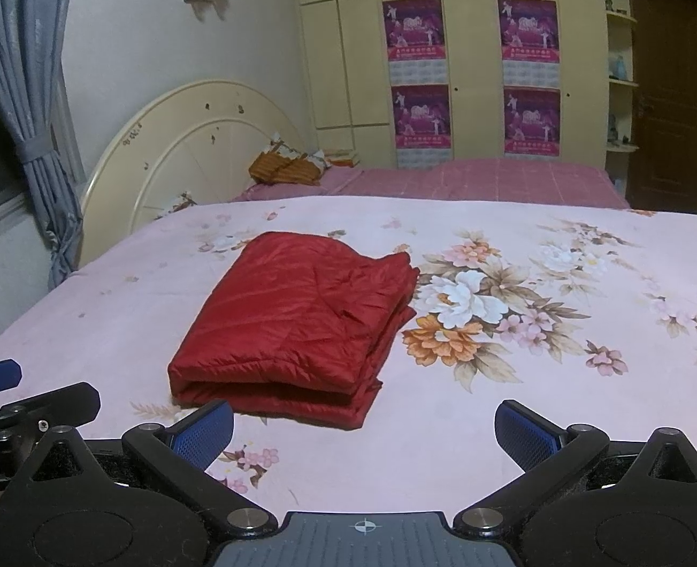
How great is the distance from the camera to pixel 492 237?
563 mm

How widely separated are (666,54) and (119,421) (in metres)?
3.40

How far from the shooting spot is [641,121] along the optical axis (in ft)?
7.13

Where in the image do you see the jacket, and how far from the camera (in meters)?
(296, 326), 0.323 meters

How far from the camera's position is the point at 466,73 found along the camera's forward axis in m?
2.17

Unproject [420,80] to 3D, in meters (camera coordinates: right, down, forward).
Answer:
(0.436, -1.290, 2.275)

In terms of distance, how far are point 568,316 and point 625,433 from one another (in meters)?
0.16

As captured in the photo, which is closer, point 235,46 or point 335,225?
point 335,225

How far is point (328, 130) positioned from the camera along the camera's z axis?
8.545 ft

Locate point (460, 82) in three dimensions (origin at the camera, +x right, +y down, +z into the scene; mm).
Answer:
(676, -1267, 2214)

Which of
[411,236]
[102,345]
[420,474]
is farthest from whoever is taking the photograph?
[411,236]

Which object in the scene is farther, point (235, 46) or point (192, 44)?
point (235, 46)

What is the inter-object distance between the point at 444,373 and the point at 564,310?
0.534ft

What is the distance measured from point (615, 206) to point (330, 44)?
1952 mm

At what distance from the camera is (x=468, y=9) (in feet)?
6.35

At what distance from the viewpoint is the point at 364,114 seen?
8.172 feet

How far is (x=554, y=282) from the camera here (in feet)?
1.43

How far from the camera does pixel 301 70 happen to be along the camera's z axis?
2.35 m
